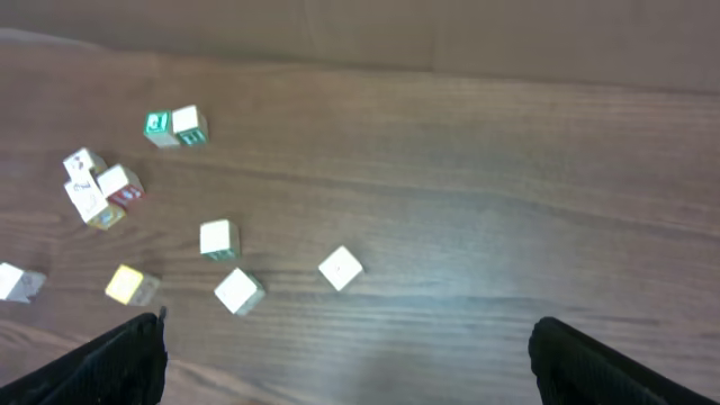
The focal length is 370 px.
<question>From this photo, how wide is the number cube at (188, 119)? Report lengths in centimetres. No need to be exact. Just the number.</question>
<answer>4</answer>
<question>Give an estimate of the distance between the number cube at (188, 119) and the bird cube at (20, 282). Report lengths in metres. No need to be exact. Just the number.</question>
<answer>0.24</answer>
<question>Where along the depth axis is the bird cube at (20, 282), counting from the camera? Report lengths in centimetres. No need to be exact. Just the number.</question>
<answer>37</answer>
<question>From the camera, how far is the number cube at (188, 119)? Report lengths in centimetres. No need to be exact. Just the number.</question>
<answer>42</answer>
